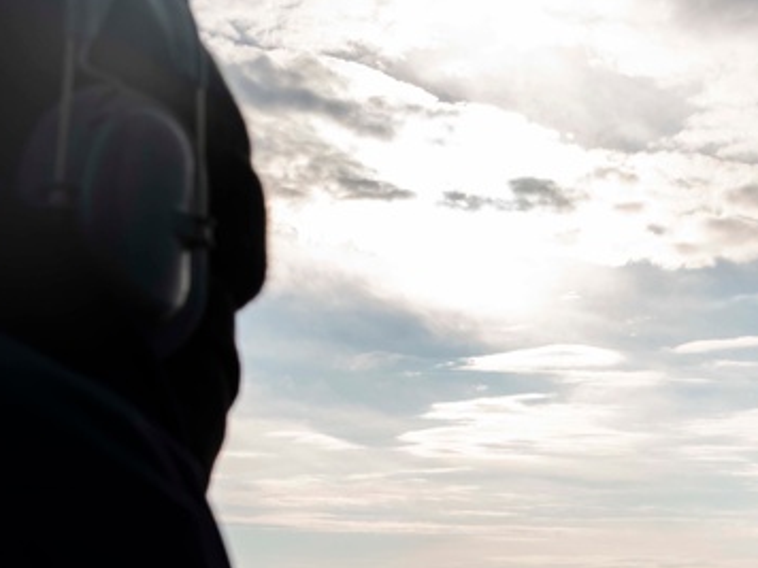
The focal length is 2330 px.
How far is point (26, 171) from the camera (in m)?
0.964
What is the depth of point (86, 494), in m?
0.851
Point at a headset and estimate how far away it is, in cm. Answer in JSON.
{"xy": [124, 137], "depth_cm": 99.6}
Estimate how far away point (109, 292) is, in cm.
97.4
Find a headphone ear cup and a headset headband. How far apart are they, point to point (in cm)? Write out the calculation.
Headphone ear cup: pixel (126, 203), depth ≈ 97.1 cm
Headset headband: pixel (86, 28), depth ≈ 101.5 cm
Offset across the image ≈ 8.7 cm
Depth offset = 101.5 - 97.1 = 4.4 cm
Total distance = sqrt(offset across the image^2 + depth offset^2) = sqrt(8.7^2 + 4.4^2) = 9.7 cm
